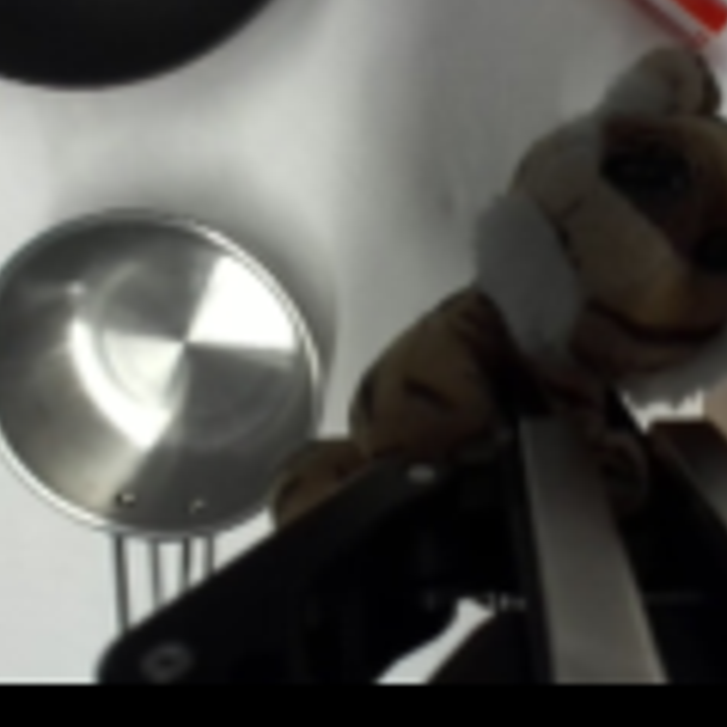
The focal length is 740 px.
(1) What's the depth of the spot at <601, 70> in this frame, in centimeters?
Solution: I'd estimate 28.0 centimeters.
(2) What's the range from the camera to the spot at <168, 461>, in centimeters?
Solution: Approximately 34.5 centimeters.
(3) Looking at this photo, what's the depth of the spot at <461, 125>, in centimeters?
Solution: Somewhere near 29.2 centimeters.
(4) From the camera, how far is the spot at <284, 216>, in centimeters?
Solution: I'd say 31.1 centimeters.
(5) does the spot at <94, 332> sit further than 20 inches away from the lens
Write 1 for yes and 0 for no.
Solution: 0
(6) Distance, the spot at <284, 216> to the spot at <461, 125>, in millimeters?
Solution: That's roughly 83 millimeters.
